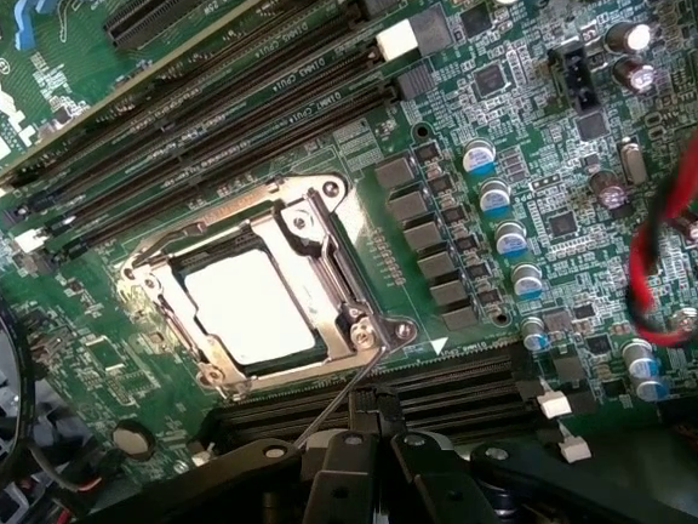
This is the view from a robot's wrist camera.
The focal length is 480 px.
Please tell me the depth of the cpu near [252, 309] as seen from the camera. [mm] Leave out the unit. 170
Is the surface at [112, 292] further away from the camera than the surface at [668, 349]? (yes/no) Yes
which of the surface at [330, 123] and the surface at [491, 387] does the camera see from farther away surface at [491, 387]
